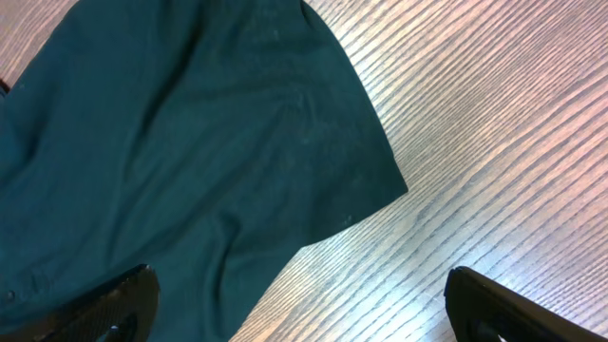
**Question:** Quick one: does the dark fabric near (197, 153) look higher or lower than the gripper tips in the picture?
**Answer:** higher

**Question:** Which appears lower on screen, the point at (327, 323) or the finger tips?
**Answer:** the point at (327, 323)

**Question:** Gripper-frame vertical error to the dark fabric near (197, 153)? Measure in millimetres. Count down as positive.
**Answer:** 37

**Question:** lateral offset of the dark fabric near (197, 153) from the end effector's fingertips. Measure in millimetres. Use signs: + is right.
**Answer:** -101

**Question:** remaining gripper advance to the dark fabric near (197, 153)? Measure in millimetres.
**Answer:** 203

